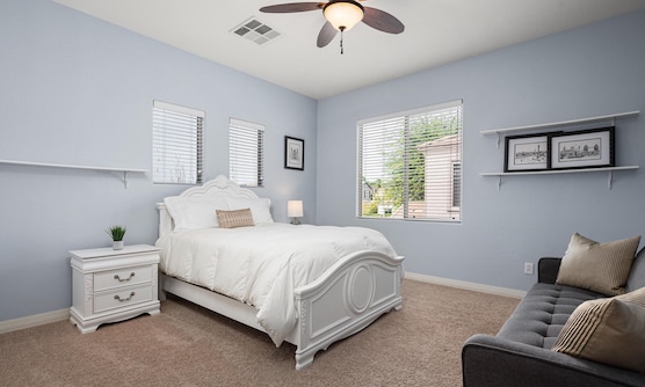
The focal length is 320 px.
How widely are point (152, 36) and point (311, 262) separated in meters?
3.04

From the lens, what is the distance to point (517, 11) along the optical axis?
300cm

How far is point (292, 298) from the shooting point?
6.59 ft

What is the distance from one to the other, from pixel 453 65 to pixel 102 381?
4.56 meters

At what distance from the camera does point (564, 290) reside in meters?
2.19

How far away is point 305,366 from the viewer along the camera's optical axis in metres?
1.99

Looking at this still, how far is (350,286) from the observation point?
2.39 meters

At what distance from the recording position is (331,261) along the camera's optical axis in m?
2.27

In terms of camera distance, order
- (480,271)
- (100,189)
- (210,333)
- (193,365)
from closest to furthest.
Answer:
(193,365) → (210,333) → (100,189) → (480,271)

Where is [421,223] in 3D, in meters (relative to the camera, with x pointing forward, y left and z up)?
(4.30, -1.32, -0.40)

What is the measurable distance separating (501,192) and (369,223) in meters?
1.78

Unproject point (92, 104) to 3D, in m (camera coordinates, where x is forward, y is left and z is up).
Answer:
(2.98, 2.17, 0.83)

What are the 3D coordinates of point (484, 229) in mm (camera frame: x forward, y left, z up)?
(3798, -1892, -433)

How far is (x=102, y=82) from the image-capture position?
305 cm

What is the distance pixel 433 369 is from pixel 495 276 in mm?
2104

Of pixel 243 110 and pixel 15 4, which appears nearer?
pixel 15 4

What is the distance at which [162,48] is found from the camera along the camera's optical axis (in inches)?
139

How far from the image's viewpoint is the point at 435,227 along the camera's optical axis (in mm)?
4170

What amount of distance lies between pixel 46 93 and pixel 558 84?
4835 millimetres

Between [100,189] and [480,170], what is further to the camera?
[480,170]

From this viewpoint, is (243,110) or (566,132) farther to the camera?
(243,110)

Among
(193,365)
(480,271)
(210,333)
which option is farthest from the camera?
(480,271)

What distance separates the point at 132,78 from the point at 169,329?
2.52 metres
